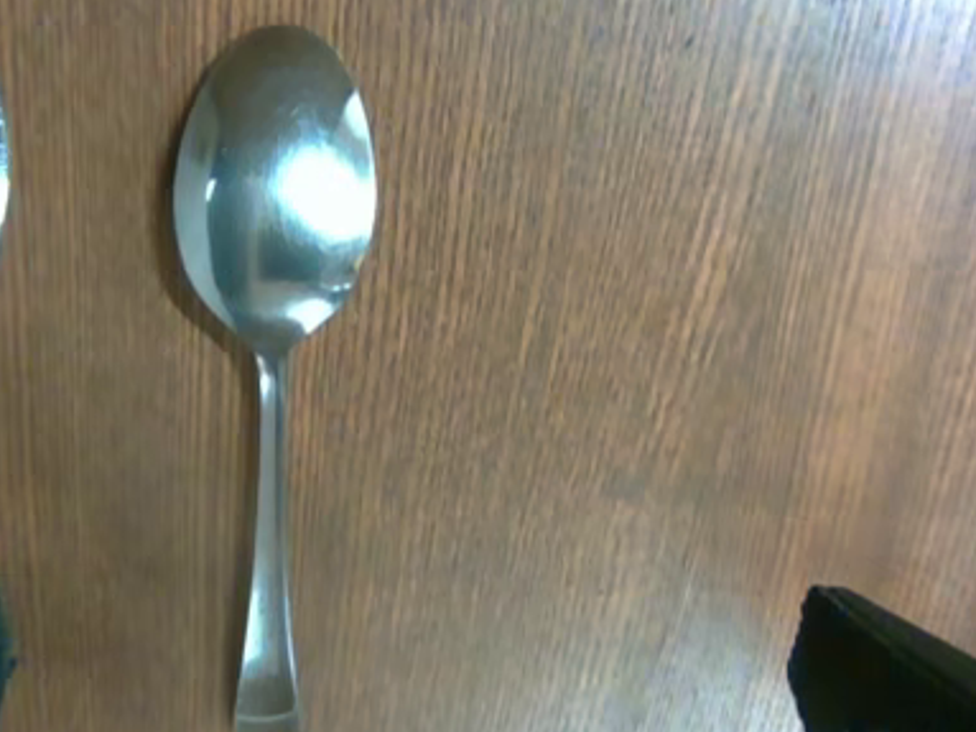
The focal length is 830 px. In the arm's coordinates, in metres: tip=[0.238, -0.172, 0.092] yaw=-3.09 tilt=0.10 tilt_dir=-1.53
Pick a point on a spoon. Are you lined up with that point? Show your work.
Spoon: pixel (279, 167)
Going straight down, the gripper lands at: (394, 326)
Offset right in the image ≈ -0.024 m
Offset up in the image ≈ 0.038 m
Image right, in the arm's axes = (cos(yaw), sin(yaw)) = (cos(-3.09), sin(-3.09)) = (-0.999, -0.052)
Image up, in the arm's axes = (-sin(yaw), cos(yaw)) = (0.052, -0.999)
Move = offset right · image right + offset up · image up = -0.024 · (-0.999, -0.052) + 0.038 · (0.052, -0.999) = (0.026, -0.037) m
New position = tip + move = (0.238, -0.172) + (0.026, -0.037) = (0.264, -0.209) m
Distance to move = √(0.026² + (-0.037)²) = 0.045 m
Lined up (within 0.02 m)? 0.045 ≥ 0.02, so no
